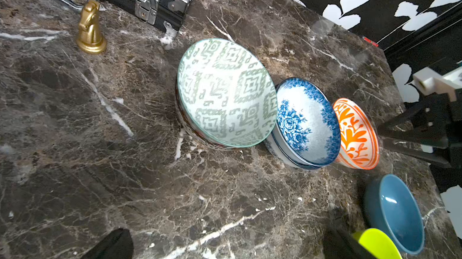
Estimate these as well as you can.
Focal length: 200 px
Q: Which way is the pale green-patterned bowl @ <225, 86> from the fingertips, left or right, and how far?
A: left 0.2 centimeters
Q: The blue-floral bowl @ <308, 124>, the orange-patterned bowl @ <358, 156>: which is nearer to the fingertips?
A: the blue-floral bowl
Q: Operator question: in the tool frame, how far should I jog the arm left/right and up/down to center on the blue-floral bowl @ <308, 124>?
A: right 12.6 centimeters; down 5.1 centimeters
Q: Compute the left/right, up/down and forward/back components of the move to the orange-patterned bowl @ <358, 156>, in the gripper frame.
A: right 21.4 centimeters; down 10.3 centimeters; forward 20.7 centimeters
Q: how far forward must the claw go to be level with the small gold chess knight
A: about 16.8 centimeters
